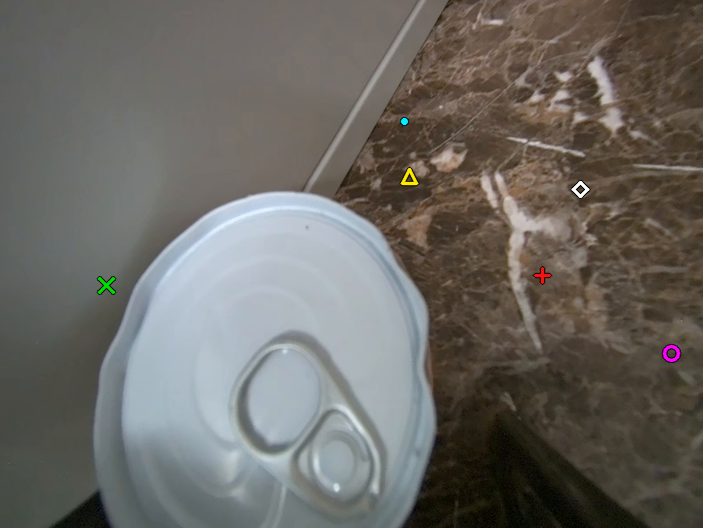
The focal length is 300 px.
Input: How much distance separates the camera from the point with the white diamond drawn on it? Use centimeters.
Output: 11.9 centimetres
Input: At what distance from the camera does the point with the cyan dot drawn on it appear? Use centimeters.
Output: 14.9 centimetres
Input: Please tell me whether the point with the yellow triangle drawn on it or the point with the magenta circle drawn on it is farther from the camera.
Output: The point with the yellow triangle drawn on it
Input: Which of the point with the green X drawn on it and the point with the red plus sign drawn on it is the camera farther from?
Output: The point with the red plus sign drawn on it
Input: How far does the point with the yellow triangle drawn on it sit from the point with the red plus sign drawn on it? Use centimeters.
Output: 6.7 centimetres
